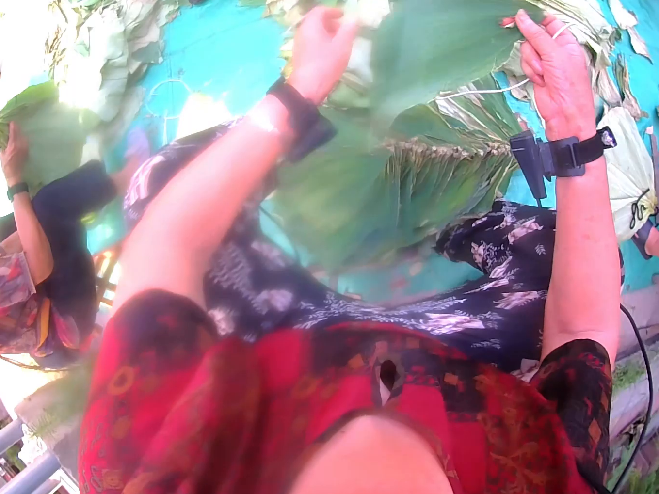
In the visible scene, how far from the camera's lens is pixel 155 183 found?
304 mm

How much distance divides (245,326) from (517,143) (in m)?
0.391

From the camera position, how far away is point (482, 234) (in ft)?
1.704

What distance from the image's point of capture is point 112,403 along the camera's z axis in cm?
13.3

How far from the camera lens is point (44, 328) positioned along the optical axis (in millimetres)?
487

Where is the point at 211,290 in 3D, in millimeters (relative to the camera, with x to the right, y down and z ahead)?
(-149, 57, 358)

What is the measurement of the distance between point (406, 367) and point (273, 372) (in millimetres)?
112

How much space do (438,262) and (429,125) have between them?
1.233ft

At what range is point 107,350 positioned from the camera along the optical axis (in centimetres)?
16.7

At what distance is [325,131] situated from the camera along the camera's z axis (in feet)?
1.087

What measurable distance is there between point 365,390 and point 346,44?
1.161 feet

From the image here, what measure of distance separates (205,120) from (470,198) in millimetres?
743

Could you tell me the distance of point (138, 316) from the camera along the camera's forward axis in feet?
0.588

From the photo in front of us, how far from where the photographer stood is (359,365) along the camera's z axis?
0.225m

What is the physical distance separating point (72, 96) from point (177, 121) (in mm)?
654

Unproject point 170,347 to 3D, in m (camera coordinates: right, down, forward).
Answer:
(-0.113, 0.074, 0.185)

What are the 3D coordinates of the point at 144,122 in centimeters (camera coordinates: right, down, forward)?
(-62.8, -43.1, 81.6)

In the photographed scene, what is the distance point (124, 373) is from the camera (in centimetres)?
15.2
